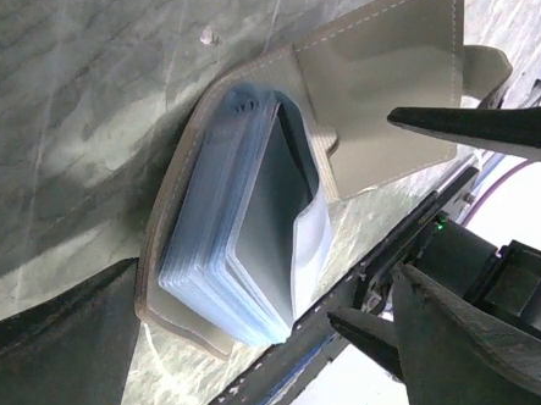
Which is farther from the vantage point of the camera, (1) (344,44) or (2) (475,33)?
(2) (475,33)

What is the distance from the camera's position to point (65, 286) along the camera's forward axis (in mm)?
162

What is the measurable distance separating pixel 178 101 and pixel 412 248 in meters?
0.34

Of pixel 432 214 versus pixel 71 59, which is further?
pixel 432 214

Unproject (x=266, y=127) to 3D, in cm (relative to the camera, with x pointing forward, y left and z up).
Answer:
(16.2, 0.1, 2.3)

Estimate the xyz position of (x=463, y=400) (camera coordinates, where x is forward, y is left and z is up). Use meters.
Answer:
(0.087, -0.033, -0.034)

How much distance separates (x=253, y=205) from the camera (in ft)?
0.51

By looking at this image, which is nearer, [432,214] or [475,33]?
[475,33]

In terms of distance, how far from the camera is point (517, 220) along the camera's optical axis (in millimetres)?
738

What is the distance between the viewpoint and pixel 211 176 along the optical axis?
158 mm

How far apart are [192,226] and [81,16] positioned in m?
0.06

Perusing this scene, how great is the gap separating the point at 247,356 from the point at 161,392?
74mm

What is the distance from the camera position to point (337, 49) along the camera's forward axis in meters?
0.18

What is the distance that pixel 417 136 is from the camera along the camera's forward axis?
0.695 feet

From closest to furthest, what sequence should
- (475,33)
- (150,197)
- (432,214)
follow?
1. (150,197)
2. (475,33)
3. (432,214)

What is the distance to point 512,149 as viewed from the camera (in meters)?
0.14

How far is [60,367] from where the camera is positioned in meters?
0.10

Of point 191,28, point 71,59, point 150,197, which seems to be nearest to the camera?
point 71,59

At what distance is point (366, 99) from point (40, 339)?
142 millimetres

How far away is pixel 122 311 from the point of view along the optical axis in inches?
5.16

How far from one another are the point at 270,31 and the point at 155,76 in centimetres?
4.7

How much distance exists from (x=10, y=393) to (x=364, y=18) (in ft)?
0.47

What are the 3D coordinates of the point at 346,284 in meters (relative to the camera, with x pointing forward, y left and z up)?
(0.392, -0.057, -0.061)
